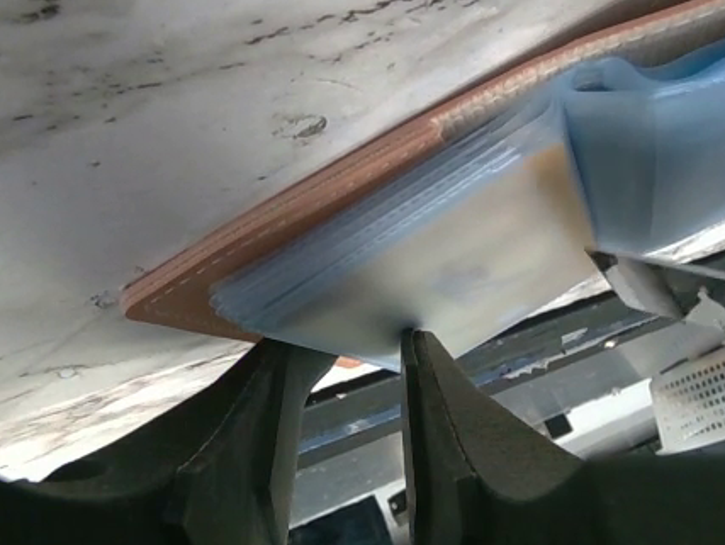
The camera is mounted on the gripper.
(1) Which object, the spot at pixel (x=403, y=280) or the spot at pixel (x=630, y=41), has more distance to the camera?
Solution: spot at pixel (x=403, y=280)
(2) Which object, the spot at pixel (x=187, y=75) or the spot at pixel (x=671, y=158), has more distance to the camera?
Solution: spot at pixel (x=671, y=158)
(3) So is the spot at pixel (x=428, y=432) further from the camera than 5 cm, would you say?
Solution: Yes.
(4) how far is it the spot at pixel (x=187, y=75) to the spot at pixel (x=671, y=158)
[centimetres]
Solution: 7.9
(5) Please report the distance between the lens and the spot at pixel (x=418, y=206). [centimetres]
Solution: 10.0
